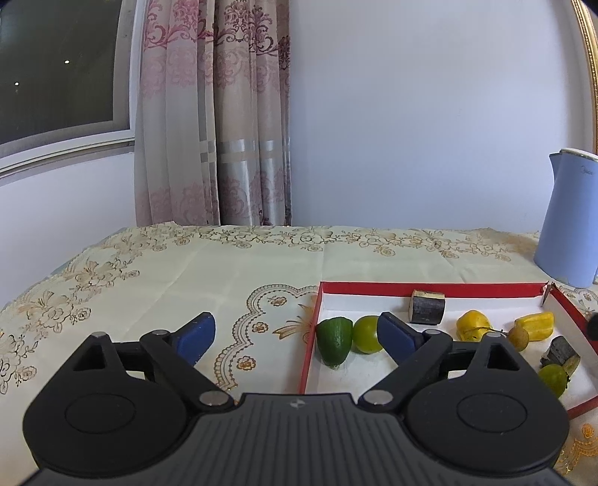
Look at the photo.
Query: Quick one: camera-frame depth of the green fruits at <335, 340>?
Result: 221 millimeters.
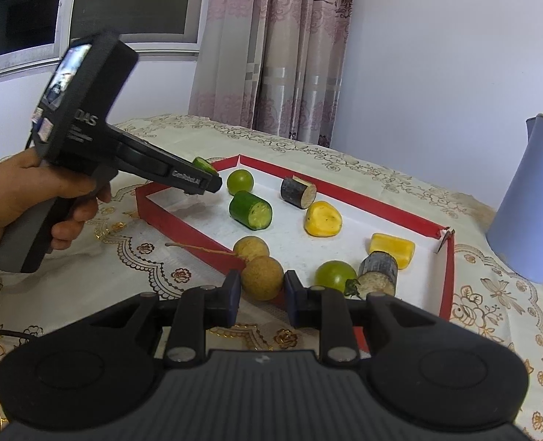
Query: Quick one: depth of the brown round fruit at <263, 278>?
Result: 136 millimeters.
